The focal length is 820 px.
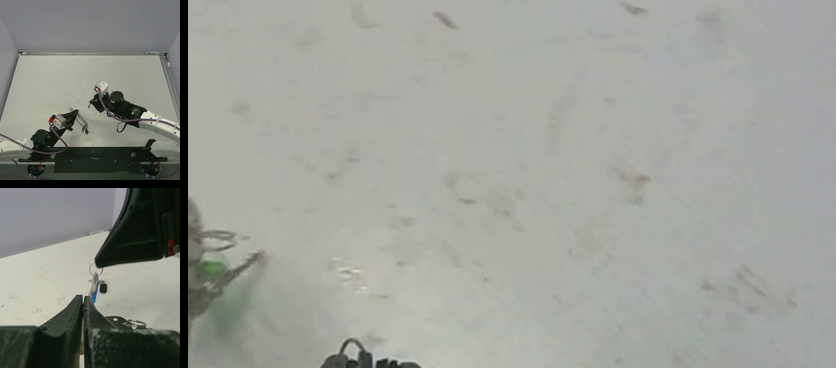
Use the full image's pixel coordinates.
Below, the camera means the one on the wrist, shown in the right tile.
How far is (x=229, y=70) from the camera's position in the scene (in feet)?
1.303

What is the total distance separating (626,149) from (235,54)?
0.641 feet

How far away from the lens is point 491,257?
1.184 ft

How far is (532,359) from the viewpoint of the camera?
34.1cm

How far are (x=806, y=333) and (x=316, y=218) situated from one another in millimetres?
215

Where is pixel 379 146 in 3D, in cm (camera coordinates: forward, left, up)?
(38.3, 6.3, 1.7)

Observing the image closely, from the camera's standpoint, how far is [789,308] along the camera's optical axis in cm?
36.0

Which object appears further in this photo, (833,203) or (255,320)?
(833,203)

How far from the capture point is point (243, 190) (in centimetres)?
36.9

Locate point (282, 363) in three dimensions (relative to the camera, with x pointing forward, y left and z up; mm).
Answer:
(332, 97, -76)

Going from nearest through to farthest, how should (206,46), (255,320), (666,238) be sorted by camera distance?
(255,320), (666,238), (206,46)

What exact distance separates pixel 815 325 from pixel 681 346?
0.187ft

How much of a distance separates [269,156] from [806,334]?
24.8cm

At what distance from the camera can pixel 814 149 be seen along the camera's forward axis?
0.396 metres

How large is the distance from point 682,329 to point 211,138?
0.231m

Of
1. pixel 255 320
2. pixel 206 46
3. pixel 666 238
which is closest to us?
pixel 255 320

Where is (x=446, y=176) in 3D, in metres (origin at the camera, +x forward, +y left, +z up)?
(0.378, 0.031, 0.003)

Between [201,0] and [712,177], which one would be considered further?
[201,0]

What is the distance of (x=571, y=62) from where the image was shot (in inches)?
16.14

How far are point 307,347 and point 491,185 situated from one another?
0.111 metres

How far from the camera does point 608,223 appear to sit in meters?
0.372

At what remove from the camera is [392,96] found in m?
0.396

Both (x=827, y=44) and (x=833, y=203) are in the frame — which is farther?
(x=827, y=44)
